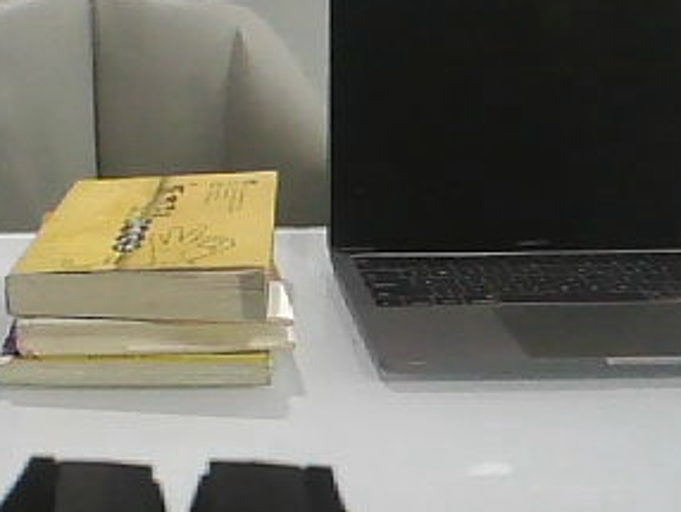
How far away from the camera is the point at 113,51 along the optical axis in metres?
1.19

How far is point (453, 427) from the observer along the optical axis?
608 mm

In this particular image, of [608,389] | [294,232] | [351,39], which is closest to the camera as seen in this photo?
[608,389]

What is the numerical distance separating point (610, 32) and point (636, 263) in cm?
16.2

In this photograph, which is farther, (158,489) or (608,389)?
(608,389)

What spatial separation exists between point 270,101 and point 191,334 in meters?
0.57

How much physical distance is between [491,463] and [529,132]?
34.4cm

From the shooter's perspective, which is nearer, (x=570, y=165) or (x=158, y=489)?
(x=158, y=489)

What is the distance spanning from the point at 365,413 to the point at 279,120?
1.942 feet

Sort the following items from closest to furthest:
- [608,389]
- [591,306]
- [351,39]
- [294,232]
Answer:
[608,389] < [591,306] < [351,39] < [294,232]

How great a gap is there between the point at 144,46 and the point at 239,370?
24.88 inches

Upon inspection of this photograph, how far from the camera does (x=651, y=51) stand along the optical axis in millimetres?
862

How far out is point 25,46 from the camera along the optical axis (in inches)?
44.90

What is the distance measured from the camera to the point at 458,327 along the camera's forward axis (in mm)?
714

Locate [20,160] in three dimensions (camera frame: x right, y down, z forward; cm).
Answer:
(-31.9, -9.6, 113.9)

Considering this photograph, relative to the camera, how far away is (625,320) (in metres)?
0.74

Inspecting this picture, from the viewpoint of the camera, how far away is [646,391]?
2.159 feet

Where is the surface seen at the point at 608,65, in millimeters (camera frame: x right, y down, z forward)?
(185, -133, 858)

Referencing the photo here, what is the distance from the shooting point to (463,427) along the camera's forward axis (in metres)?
0.61

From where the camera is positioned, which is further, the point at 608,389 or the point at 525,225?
the point at 525,225

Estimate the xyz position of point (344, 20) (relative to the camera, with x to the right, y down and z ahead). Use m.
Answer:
(0.002, -0.163, 0.820)

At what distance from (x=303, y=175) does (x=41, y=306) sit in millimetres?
544

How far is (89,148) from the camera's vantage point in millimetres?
1185
